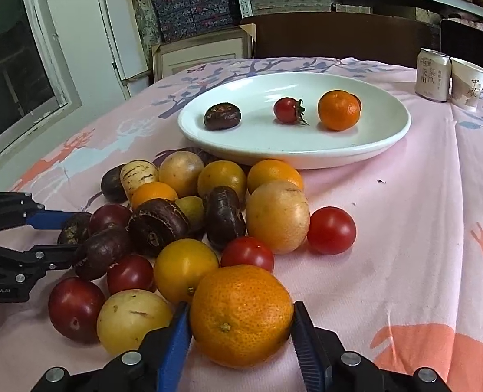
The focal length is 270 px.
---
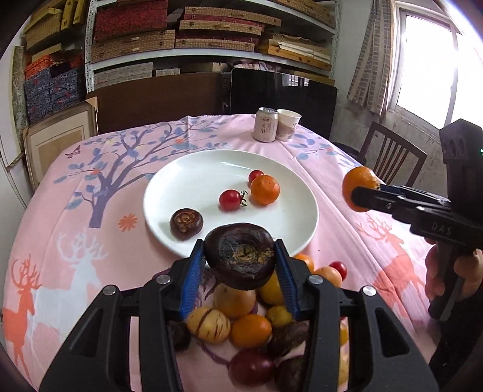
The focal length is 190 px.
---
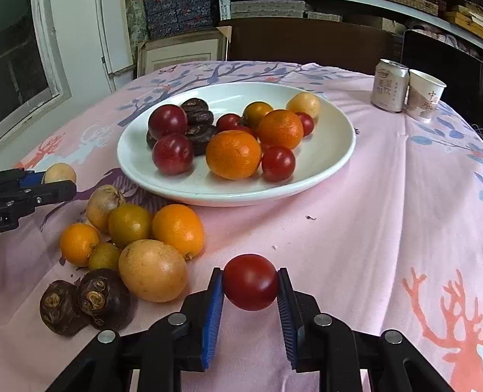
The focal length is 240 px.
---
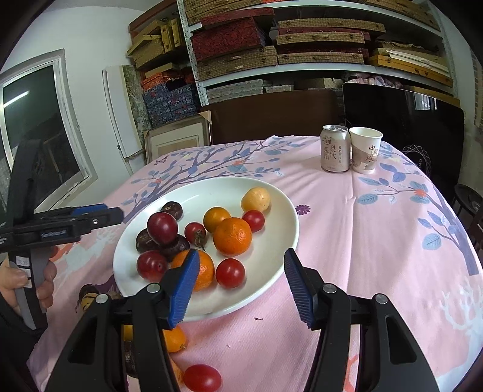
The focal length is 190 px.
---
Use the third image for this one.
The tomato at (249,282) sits 104 mm from the camera.
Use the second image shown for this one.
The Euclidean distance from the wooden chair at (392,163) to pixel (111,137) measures 1212 mm.
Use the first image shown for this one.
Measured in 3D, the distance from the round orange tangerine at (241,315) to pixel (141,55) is 1733 mm.
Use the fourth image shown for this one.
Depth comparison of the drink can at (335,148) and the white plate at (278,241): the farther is the drink can.
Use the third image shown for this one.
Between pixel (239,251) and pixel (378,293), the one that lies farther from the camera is pixel (239,251).
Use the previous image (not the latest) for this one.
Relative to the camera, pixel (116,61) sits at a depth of 1193 mm.
